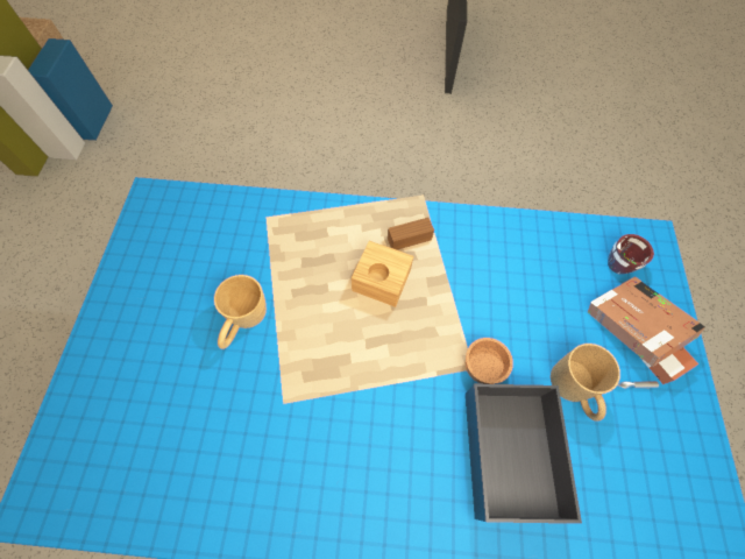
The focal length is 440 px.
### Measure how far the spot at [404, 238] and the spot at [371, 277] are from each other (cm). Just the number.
9.2

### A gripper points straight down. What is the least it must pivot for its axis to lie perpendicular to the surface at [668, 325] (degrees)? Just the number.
18

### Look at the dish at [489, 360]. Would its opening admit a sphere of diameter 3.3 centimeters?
yes

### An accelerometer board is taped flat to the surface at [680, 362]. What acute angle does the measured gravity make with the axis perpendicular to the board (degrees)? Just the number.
0

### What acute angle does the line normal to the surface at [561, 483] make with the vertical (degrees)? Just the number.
90

